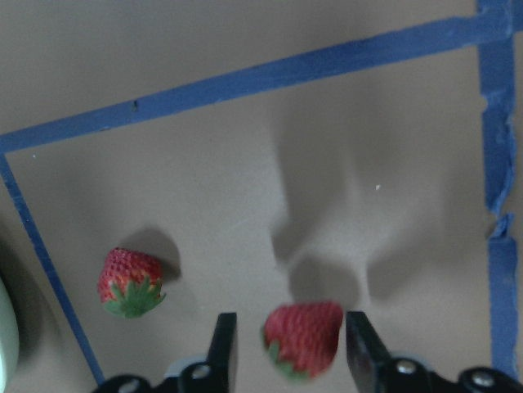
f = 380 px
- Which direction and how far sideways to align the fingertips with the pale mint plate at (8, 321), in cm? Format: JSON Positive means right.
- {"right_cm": -17.0}
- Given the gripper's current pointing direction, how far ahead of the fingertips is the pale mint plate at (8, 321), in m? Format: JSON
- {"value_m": 0.069}
